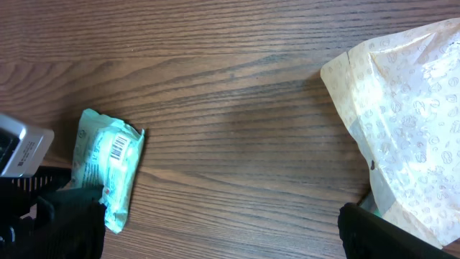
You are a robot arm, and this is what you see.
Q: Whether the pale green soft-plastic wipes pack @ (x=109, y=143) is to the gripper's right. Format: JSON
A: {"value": false}
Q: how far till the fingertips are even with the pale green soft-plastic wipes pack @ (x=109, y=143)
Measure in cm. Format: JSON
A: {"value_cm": 15.1}
